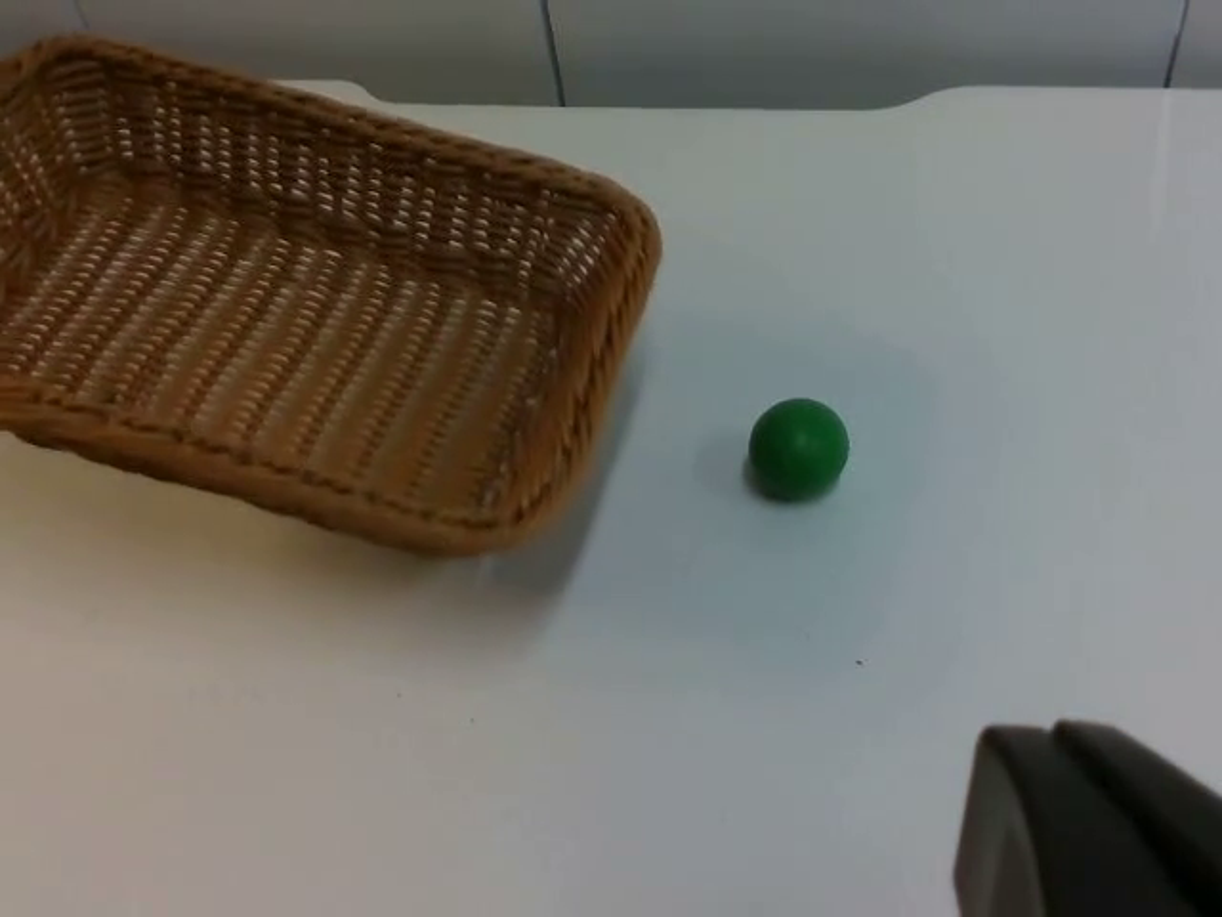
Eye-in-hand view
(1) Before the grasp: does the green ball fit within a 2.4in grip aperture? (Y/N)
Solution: Y
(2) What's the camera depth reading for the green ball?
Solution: about 19.5in
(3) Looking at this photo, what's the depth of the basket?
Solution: about 23.3in
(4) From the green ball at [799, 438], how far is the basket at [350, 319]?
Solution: about 9.5in
